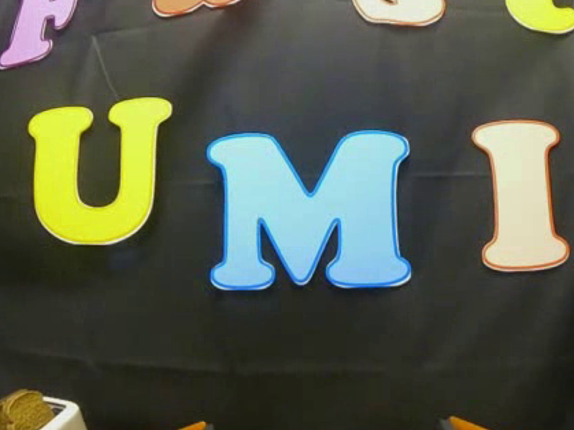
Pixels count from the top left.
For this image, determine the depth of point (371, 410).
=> I'd estimate 72.0cm.
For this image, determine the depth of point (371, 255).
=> I'd estimate 74.4cm.
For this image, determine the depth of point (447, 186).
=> I'd estimate 73.1cm.
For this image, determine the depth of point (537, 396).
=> I'd estimate 67.1cm.
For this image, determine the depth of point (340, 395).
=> I'd estimate 73.0cm.
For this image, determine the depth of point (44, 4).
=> I'd estimate 79.1cm.
